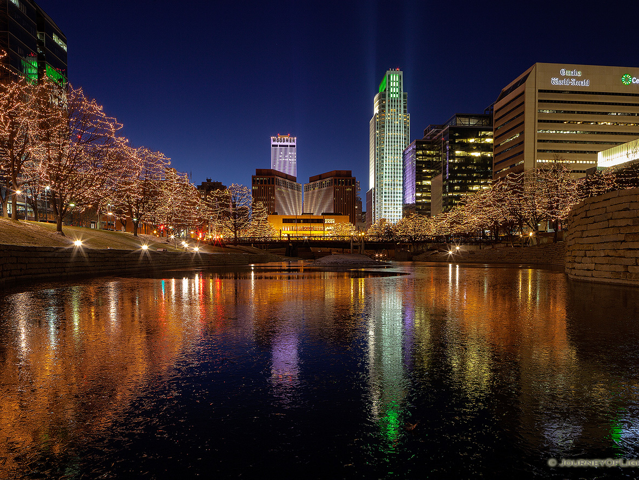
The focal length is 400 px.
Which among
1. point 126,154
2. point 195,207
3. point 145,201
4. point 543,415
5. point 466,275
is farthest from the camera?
point 195,207

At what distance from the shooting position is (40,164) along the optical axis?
3074 cm

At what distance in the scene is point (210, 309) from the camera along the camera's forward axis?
31.0ft

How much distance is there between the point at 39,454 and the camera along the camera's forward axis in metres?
2.66

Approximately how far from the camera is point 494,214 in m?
63.8

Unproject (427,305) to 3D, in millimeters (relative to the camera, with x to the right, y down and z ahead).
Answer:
(2667, 1621, 9845)

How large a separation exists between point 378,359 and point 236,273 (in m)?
22.6

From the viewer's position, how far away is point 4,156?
3095 centimetres

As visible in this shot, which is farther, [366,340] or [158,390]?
[366,340]

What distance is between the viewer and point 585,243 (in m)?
17.4

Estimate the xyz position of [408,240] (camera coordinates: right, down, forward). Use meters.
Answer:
(17.48, 0.17, 77.98)

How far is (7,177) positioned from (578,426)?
43.5 m

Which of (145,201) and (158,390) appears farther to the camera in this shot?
(145,201)

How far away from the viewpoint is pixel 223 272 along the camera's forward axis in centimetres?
2714

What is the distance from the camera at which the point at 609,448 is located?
260 cm

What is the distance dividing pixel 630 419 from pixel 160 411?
371cm

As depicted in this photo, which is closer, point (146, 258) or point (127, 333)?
point (127, 333)

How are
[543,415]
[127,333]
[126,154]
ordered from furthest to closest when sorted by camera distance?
[126,154] → [127,333] → [543,415]

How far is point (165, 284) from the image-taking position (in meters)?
16.2

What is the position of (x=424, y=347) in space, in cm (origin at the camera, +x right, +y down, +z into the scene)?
(144, 147, 550)

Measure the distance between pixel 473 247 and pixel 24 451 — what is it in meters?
76.7

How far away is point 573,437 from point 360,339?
3.47 meters

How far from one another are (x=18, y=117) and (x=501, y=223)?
62.6m
